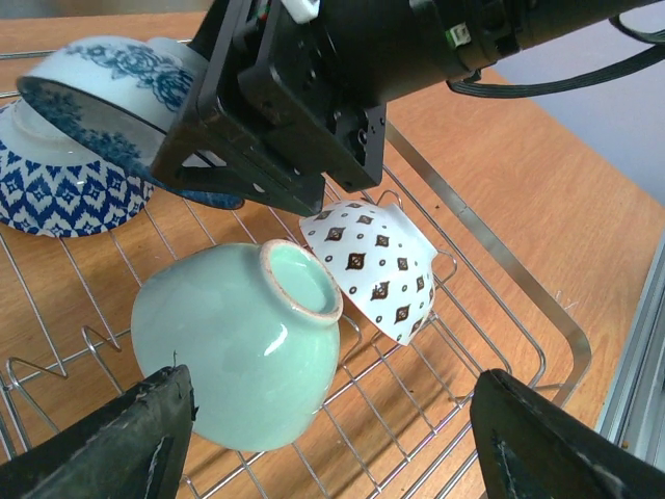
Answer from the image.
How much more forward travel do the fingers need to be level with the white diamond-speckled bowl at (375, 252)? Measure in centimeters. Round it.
~15 cm
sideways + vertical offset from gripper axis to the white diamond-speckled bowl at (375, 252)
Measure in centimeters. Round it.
2 cm to the right, then 4 cm down
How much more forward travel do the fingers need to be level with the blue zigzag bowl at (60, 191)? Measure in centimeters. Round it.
~17 cm
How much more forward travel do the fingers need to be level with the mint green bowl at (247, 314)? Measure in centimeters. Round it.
~8 cm
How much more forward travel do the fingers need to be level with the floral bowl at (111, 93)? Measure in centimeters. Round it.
~10 cm
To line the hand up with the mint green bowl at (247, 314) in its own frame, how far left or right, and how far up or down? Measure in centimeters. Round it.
4 cm to the left, then 4 cm down
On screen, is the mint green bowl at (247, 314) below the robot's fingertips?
no
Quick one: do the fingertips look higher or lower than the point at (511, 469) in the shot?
higher
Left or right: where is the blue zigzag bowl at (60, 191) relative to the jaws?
left
